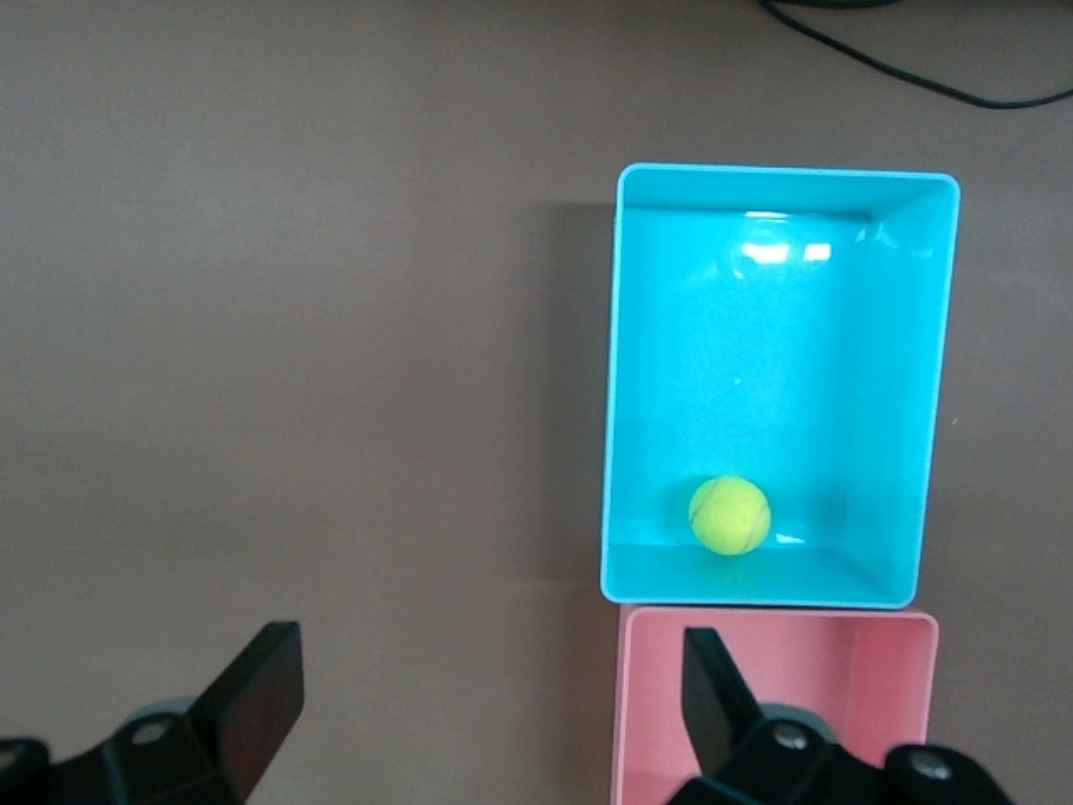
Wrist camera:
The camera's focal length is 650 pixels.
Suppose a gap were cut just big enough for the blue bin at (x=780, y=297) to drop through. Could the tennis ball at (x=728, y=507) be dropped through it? yes
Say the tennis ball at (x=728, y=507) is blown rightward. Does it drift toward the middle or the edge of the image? the edge
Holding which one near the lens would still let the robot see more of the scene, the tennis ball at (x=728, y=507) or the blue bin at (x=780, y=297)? the tennis ball
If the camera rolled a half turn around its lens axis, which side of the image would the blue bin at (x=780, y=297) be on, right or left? left
